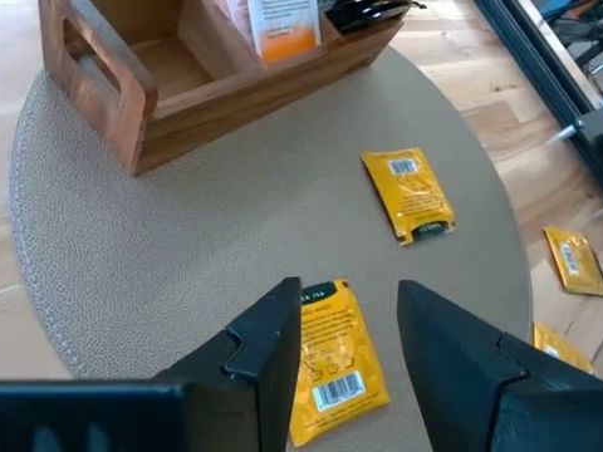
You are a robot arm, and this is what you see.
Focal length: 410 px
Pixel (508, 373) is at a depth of 2.3 inches.
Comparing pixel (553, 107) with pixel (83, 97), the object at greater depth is pixel (553, 107).
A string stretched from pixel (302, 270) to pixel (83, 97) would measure 6.1 inches.
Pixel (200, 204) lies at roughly 9.5 inches from the camera.
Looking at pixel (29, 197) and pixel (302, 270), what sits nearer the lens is pixel (29, 197).
